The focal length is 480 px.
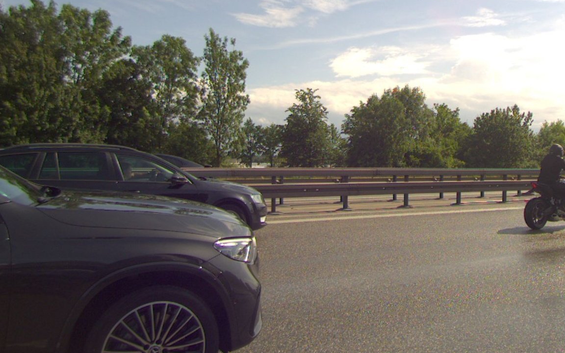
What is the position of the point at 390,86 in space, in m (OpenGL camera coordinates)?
(11.78, 9.46, -51.34)

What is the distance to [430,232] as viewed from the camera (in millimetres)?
8344

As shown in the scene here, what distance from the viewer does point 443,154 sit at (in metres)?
46.6

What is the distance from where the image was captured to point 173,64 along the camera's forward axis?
35.6 m

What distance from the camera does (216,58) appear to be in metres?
37.2

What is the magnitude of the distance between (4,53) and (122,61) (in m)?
7.69

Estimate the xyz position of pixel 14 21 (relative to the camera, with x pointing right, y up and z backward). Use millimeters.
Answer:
(-17197, 9651, -32797)

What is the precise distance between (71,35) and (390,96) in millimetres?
26106

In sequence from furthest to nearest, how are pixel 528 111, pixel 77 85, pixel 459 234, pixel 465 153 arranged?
pixel 528 111
pixel 465 153
pixel 77 85
pixel 459 234

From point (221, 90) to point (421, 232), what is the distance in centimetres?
3101

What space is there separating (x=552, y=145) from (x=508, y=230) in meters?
57.1

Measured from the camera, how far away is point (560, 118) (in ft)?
228

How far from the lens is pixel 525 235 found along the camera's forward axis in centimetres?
810

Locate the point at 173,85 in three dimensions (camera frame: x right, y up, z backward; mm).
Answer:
(-8090, 6585, -37014)

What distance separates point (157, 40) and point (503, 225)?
105ft

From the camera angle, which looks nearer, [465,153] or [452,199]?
[452,199]

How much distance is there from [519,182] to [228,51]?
31300 millimetres

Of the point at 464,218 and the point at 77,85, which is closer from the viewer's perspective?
the point at 464,218

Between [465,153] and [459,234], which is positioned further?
[465,153]

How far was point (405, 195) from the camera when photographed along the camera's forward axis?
51.5ft

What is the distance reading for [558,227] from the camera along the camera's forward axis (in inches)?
361

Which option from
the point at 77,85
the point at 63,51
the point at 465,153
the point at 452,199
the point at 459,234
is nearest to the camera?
the point at 459,234

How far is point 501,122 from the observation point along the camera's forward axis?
161 ft
